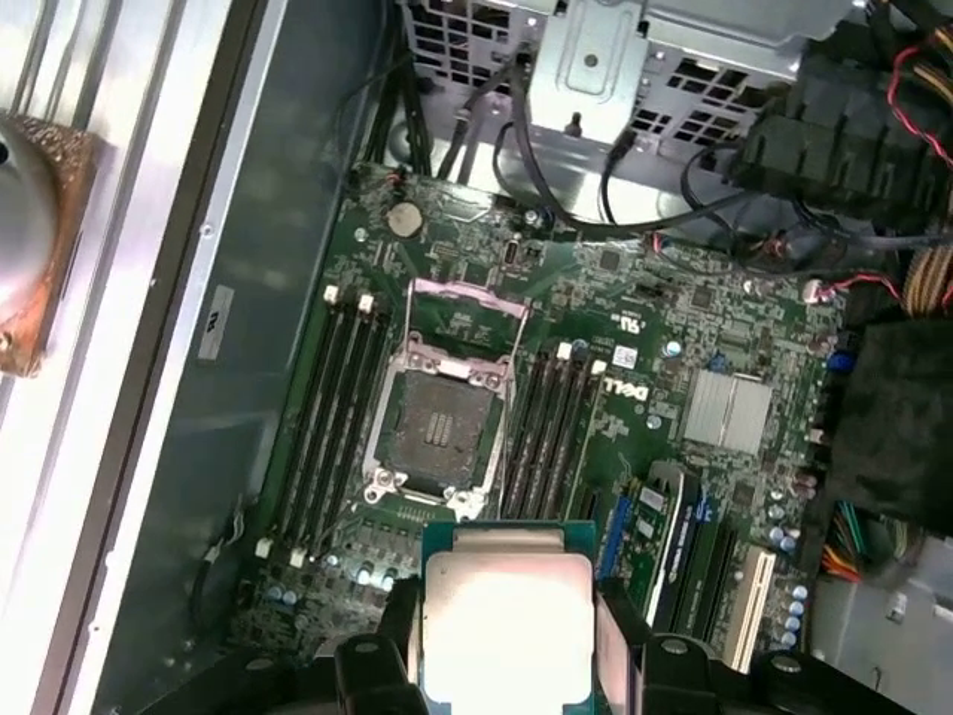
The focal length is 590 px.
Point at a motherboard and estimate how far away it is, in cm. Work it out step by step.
Location: (501, 365)
Edges: (287, 399), (800, 523)
Apparent size = sqrt((800 - 287)^2 + (523 - 399)^2) = 528 px
Actual size ≈ 30.9 cm
Depth = focal length * actual size / apparent size = 590 * 30.9 / 528 = 34.5 cm
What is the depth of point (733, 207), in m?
0.35
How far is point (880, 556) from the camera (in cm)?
29.4
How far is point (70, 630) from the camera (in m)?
0.19
